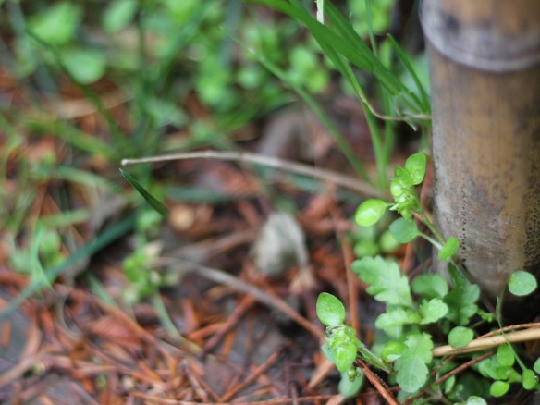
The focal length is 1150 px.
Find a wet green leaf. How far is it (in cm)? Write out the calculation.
Location: (384, 280)
Edge pixels: (357, 260), (412, 304)
Size in the image = √((412 - 357)² + (304 - 260)²) = 70 px
Physical size ≈ 3.1 cm
Distance = focal length · physical size / size in the image = 1150 · 3.1 / 70 = 50.9 cm
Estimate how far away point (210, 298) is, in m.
0.59
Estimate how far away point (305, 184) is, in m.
0.62
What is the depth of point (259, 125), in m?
0.66
